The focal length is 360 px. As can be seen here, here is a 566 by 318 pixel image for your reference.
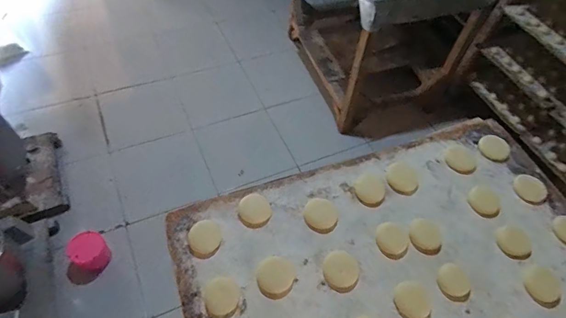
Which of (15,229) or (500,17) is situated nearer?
(15,229)

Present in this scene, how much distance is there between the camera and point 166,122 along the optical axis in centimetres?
180.5

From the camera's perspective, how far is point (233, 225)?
0.508 m

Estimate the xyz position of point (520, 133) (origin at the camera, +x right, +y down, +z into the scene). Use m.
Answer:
(1.105, -0.121, 1.672)

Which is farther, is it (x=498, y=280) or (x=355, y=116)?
(x=355, y=116)

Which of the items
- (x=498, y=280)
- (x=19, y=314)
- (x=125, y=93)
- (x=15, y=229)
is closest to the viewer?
(x=498, y=280)

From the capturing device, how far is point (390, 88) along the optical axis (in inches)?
79.74

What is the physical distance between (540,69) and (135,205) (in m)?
1.954

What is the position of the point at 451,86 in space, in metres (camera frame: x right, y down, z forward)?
(0.890, -0.385, 1.899)

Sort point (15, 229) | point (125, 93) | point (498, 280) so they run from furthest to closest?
1. point (125, 93)
2. point (15, 229)
3. point (498, 280)

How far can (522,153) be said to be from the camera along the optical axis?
2.107 feet

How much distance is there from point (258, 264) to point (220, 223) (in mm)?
78

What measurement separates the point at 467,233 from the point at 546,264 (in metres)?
0.111

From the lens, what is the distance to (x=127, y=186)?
5.327 ft

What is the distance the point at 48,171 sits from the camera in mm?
1526

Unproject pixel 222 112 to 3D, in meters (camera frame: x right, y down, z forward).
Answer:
(-0.315, -0.243, 1.872)

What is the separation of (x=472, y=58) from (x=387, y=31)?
0.451 metres

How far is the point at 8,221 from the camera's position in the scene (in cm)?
125.0

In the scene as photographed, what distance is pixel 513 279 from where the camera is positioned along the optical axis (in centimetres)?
49.9

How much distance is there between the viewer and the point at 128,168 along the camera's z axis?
163.8 centimetres

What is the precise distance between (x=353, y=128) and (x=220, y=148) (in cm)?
67.9

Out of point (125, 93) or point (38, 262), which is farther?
point (125, 93)

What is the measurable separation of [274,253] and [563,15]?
1.830 meters
